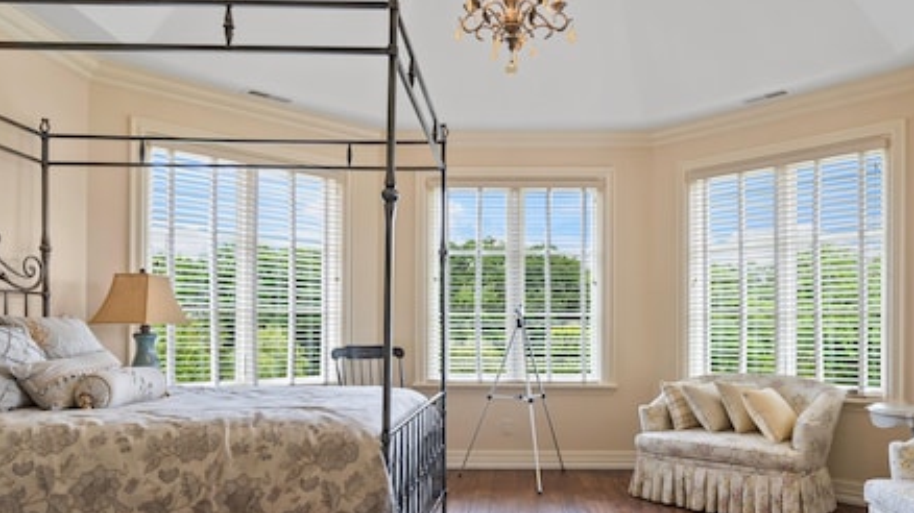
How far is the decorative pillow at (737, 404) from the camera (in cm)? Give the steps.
Edge pixels: (729, 382), (745, 434)
Physical size ≈ 37.0 cm
Size in pixels = sqrt((745 - 729)^2 + (434 - 382)^2) = 54 px
Focal length ≈ 670 px
Depth = focal length * physical size / size in pixels = 670 * 37.0 / 54 = 459.1 cm
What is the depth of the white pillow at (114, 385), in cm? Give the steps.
Edge pixels: (72, 393), (166, 381)
Physical size ≈ 37.1 cm
Size in pixels = sqrt((166 - 72)^2 + (393 - 381)^2) = 95 px
Depth = focal length * physical size / size in pixels = 670 * 37.1 / 95 = 261.7 cm
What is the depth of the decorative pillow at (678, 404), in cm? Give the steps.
Edge pixels: (672, 383), (687, 430)
Physical size ≈ 34.5 cm
Size in pixels = sqrt((687 - 672)^2 + (430 - 383)^2) = 49 px
Depth = focal length * physical size / size in pixels = 670 * 34.5 / 49 = 471.7 cm
